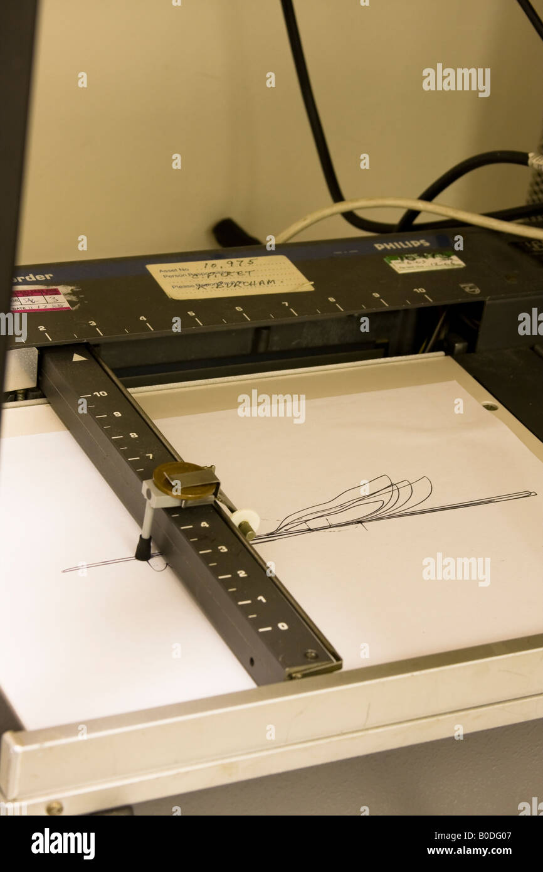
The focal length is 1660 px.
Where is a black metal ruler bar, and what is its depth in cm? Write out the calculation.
Pixel: (187, 529)
Opposite edges: (45, 350), (304, 675)
Size in pixels = √((304 − 45)² + (675 − 350)²) = 416 px
True size ≈ 14.3 cm
Depth = focal length × true size / size in pixels = 1660 × 14.3 / 416 = 57.1 cm
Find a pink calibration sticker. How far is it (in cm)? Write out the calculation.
Pixel: (38, 299)
Opposite edges: (11, 297), (69, 303)
Size in pixels = √((69 − 11)² + (303 − 297)²) = 58 px
True size ≈ 2.4 cm
Depth = focal length × true size / size in pixels = 1660 × 2.4 / 58 = 68.7 cm
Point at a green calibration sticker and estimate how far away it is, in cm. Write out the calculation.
Pixel: (424, 261)
Opposite edges: (386, 261), (463, 261)
Size in pixels = 463 − 386 = 77 px
True size ≈ 3.5 cm
Depth = focal length × true size / size in pixels = 1660 × 3.5 / 77 = 75.5 cm
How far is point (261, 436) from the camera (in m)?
0.66
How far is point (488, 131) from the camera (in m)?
1.07
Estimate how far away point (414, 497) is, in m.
0.63
